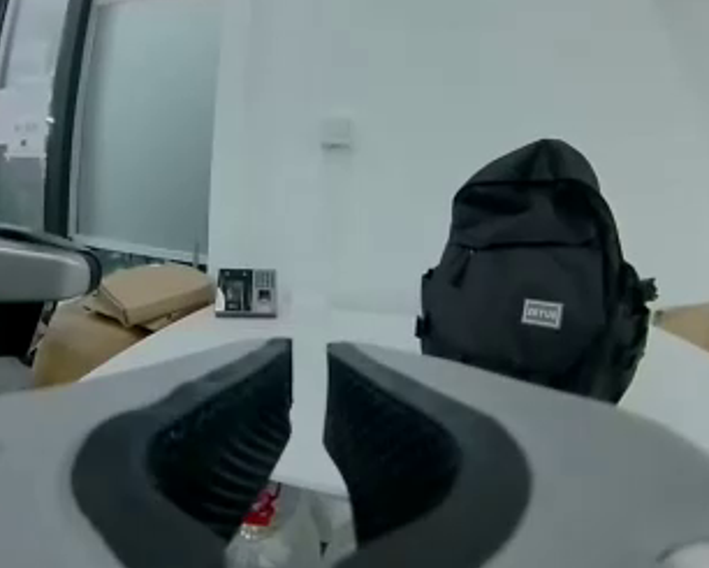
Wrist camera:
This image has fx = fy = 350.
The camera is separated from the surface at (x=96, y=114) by 1216 mm.
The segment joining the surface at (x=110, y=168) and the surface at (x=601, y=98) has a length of 1930 mm.
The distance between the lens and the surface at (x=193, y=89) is 1175 mm.
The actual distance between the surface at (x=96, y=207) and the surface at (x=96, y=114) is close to 448 mm.
